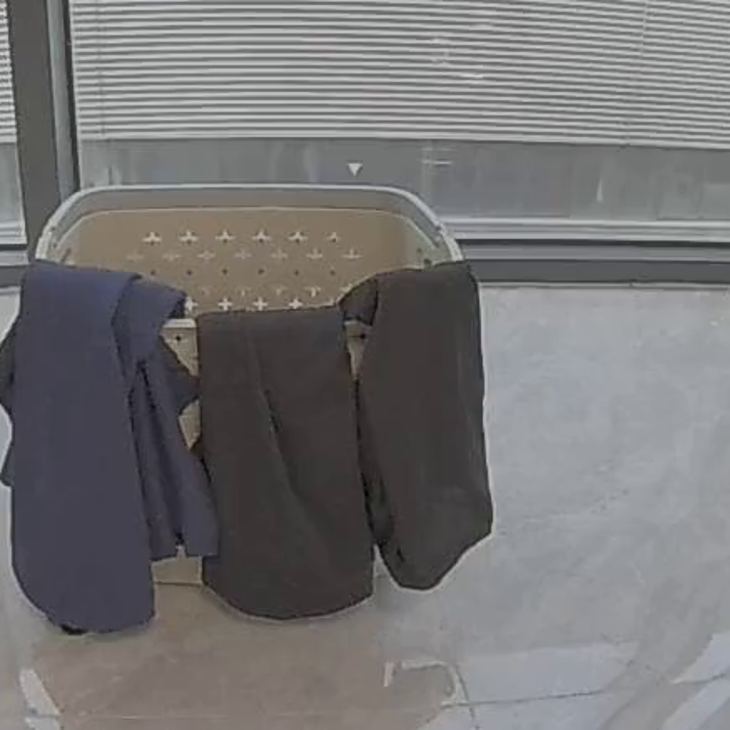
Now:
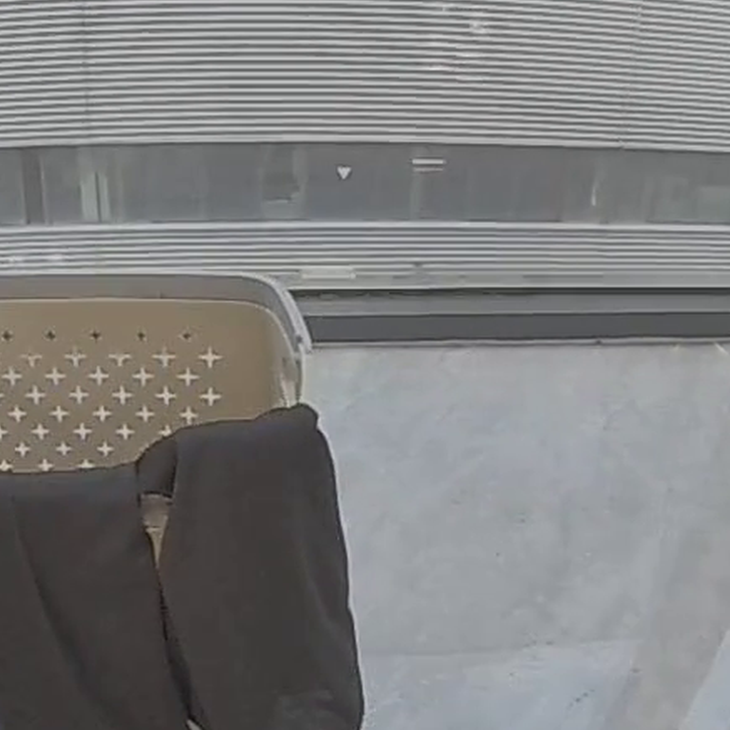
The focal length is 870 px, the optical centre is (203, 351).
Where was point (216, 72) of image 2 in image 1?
[306, 46]
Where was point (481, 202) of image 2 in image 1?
[529, 164]
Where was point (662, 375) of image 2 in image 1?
[686, 311]
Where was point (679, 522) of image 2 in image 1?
[708, 418]
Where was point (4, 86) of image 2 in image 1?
[120, 54]
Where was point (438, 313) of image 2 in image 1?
[493, 258]
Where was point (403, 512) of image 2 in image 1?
hidden
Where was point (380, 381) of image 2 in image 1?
hidden
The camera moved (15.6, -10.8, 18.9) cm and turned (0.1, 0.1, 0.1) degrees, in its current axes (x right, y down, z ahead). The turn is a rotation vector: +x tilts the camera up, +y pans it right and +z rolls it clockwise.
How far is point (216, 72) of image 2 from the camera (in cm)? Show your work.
Match in image 1: (306, 46)
Lens distortion: too large to triangulate
Depth ≈ 125.8 cm
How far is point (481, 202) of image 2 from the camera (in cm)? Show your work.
Match in image 1: (529, 164)
Lens distortion: too large to triangulate
Depth ≈ 136.2 cm
